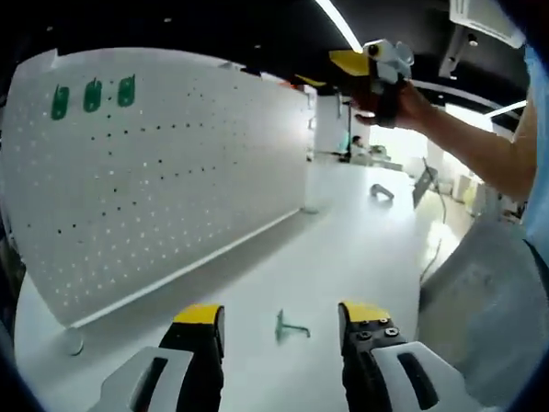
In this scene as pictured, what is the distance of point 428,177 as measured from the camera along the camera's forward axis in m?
0.79

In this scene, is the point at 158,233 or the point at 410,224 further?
the point at 410,224

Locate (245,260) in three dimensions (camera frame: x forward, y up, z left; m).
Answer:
(0.367, -0.106, 0.056)

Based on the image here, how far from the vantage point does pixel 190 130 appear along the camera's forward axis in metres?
0.28

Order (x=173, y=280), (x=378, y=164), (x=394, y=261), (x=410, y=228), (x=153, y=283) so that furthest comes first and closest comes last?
(x=378, y=164), (x=410, y=228), (x=394, y=261), (x=173, y=280), (x=153, y=283)

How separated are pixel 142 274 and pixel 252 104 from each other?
0.38 metres

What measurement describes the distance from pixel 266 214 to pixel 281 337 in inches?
12.71

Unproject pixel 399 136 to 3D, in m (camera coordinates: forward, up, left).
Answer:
(4.200, 1.888, -3.312)

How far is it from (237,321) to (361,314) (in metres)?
0.20

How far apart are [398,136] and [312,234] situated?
530.4 centimetres

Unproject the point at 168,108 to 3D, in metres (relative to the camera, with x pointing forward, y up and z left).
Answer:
(0.236, 0.147, 0.159)

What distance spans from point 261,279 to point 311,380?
0.19 meters

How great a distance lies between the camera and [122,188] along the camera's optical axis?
0.21 meters

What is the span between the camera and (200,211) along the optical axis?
332 millimetres

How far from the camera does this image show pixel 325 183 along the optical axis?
3.230 feet

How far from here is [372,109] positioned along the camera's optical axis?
0.26 meters

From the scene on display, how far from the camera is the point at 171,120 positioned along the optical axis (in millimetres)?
247

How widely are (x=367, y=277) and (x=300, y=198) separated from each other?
0.36 metres

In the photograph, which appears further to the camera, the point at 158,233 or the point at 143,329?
the point at 158,233

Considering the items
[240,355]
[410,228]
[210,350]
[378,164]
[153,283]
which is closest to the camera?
[210,350]

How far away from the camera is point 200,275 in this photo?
31.6 cm

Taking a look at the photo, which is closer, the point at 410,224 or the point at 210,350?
the point at 210,350

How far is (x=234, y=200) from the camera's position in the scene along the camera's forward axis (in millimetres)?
392
